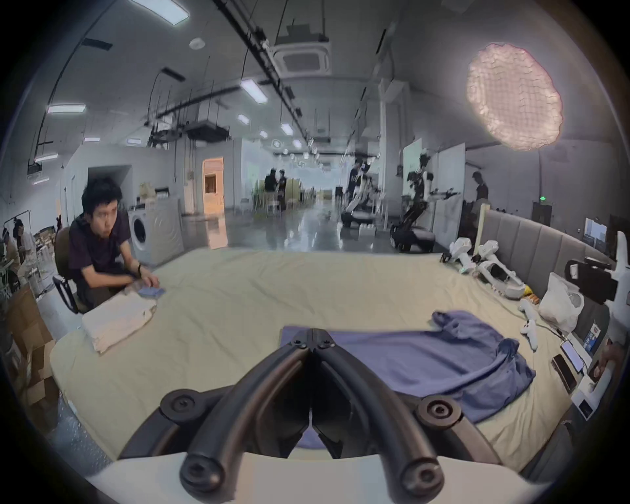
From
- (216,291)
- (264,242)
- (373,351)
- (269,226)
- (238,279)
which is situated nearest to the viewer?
(373,351)

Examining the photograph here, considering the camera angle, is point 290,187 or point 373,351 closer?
point 373,351

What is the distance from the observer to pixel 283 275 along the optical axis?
771 millimetres

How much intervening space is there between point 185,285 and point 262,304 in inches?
14.37

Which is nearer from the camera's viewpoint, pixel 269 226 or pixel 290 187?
pixel 269 226

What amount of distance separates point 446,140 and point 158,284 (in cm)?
784.8

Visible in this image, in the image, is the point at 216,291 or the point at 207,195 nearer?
the point at 216,291

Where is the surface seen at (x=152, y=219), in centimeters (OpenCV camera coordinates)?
(-198.6, -41.1, 167.6)

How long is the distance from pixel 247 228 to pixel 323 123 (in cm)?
545.6

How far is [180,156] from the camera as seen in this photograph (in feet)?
17.081

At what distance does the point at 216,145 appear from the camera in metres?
5.838

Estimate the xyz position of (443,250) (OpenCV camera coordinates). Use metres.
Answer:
(2.146, -0.041, 2.638)

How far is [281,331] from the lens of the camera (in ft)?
1.480

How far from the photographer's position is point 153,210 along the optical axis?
1662 mm

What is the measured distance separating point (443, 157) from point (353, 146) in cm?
468.9

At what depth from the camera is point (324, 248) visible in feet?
9.298

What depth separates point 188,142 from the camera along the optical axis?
5.222 meters

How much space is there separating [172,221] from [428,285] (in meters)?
2.792

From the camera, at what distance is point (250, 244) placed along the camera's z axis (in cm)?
296.8

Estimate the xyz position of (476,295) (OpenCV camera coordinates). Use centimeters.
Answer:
(68.3, 18.2, 58.2)

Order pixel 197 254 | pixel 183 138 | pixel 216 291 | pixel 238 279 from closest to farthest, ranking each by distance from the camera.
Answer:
pixel 216 291, pixel 238 279, pixel 197 254, pixel 183 138

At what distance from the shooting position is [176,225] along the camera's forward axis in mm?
2086

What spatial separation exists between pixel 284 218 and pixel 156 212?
3718 millimetres
